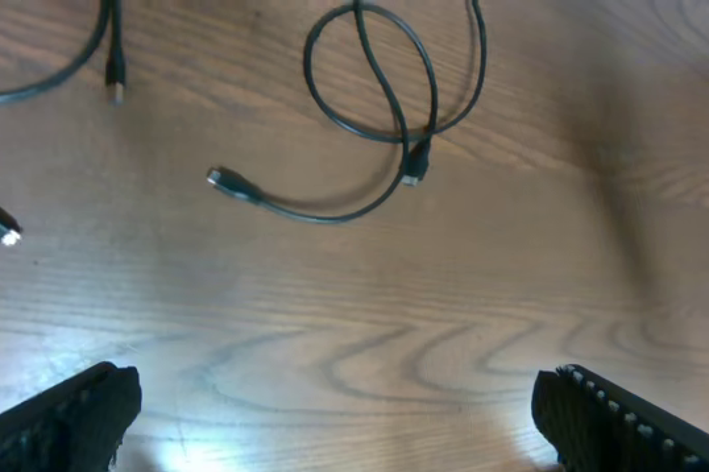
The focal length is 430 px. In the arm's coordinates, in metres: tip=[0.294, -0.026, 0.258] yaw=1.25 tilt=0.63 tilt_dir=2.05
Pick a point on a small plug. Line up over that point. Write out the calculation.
Small plug: pixel (418, 158)
Going straight down, the gripper lands at: (182, 271)
Gap right in the image ≈ 0.218 m
Gap up in the image ≈ 0.106 m
Image right, in the arm's axes = (cos(yaw), sin(yaw)) = (cos(1.25), sin(1.25)) = (0.315, 0.949)
Image up, in the arm's axes = (-sin(yaw), cos(yaw)) = (-0.949, 0.315)
Move = gap right * image right + gap up * image up = 0.218 * (0.315, 0.949) + 0.106 * (-0.949, 0.315) = (-0.032, 0.240) m
Goal = tip + move = (0.294, -0.026) + (-0.032, 0.240) = (0.262, 0.214) m
Length of the move = sqrt((-0.032)^2 + 0.240^2) = 0.242 m
Lined up already (within 0.02 m)? 0.242 >= 0.02, so no
